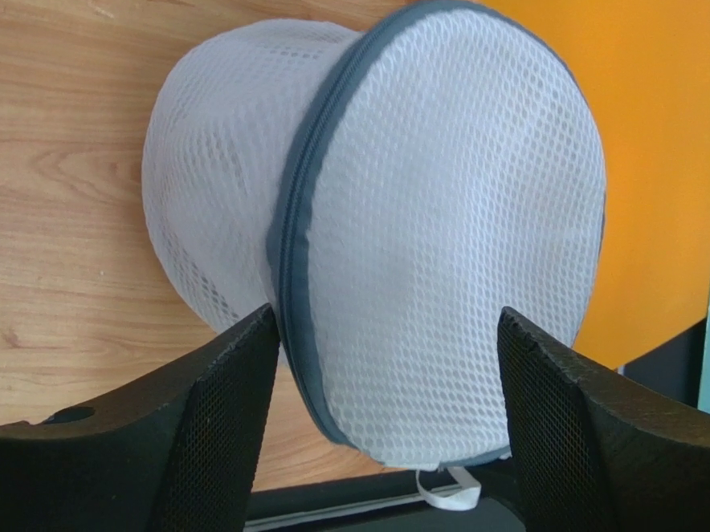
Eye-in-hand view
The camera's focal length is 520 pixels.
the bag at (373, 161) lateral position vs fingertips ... 4 mm to the left
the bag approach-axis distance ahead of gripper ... 36 mm
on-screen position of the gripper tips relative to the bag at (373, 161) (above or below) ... below
